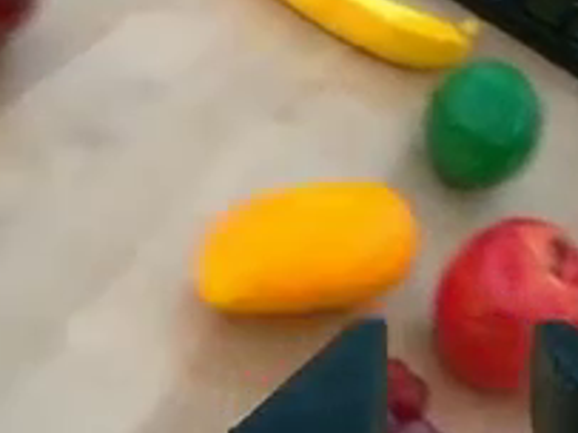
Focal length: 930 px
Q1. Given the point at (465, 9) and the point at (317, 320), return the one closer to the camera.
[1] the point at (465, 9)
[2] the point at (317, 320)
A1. [2]

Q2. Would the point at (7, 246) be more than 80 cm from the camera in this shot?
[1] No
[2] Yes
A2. [1]

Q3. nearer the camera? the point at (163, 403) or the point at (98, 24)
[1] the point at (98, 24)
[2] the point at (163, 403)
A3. [2]

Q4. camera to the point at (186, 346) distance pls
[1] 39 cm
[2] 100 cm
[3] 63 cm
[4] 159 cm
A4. [1]

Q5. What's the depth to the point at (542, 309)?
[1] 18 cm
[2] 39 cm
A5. [2]

